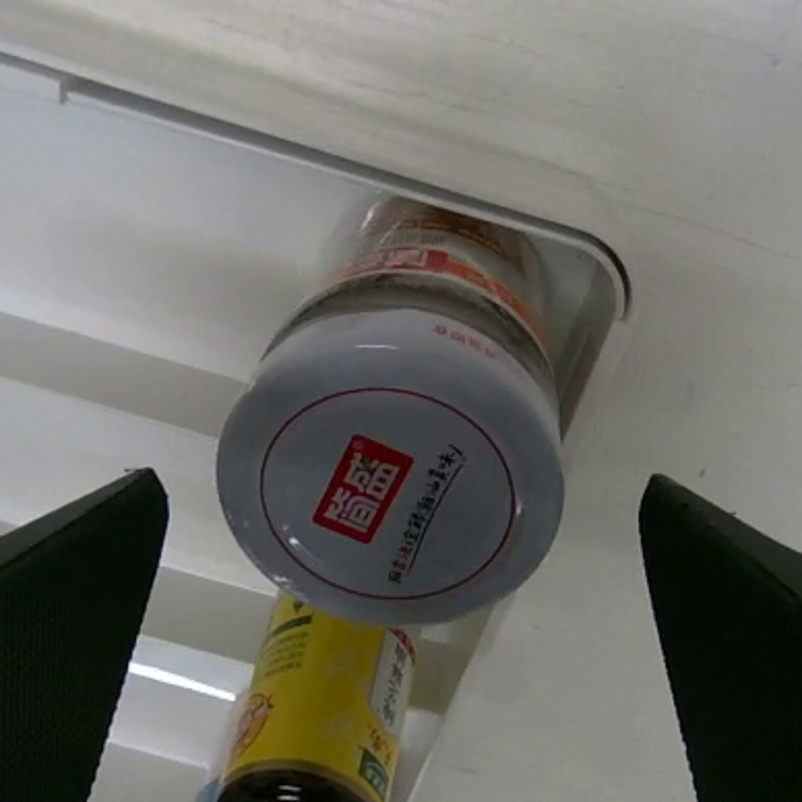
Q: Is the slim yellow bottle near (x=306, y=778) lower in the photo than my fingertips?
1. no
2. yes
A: 2
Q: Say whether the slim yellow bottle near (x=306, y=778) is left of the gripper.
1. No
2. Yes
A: 2
